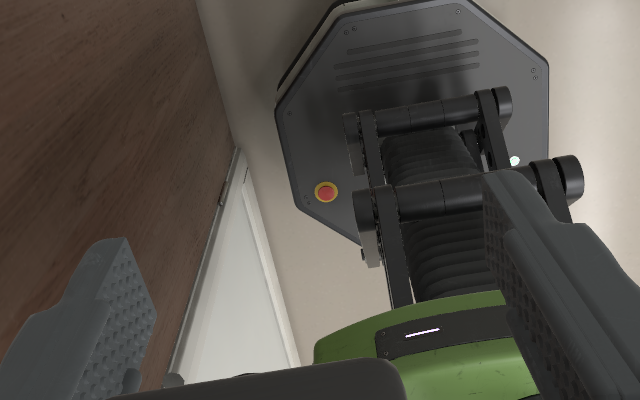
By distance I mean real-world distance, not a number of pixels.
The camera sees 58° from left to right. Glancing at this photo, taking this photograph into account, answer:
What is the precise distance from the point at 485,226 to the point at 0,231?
0.42 metres

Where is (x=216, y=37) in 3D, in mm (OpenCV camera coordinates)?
(-229, -359, 1263)

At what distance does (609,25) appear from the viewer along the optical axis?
49.56 inches

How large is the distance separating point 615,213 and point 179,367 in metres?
1.22

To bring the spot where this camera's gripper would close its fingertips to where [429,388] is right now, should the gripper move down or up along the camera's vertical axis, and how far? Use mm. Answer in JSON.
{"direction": "down", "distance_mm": 130}

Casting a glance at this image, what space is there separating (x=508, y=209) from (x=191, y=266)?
2.682 feet

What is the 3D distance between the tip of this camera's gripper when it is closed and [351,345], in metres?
0.34

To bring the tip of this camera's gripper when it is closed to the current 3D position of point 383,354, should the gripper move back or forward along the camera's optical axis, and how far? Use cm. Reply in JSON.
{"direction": "forward", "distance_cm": 29.5}

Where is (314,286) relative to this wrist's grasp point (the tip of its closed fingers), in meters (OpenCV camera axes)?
(-0.013, 0.227, 1.433)

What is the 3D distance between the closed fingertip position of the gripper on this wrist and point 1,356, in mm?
373

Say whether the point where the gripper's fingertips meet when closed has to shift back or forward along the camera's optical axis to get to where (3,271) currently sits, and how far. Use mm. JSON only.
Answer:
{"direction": "forward", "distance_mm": 288}

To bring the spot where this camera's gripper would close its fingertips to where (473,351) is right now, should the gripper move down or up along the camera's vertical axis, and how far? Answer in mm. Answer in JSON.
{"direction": "down", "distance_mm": 101}

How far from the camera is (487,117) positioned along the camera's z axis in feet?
2.82

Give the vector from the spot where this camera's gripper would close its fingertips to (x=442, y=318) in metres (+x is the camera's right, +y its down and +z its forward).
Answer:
(0.103, 0.083, 0.309)

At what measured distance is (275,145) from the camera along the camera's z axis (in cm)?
138.7

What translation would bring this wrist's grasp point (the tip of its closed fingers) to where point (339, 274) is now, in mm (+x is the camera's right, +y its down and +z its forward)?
(56, 191, 1414)

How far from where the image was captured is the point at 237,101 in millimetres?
1334

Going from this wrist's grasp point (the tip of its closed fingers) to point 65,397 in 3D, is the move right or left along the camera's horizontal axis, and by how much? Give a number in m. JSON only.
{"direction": "left", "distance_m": 0.045}

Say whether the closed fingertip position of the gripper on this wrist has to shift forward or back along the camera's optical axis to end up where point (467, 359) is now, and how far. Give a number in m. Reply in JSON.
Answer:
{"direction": "forward", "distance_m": 0.268}

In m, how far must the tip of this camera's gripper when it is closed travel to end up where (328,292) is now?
1.47
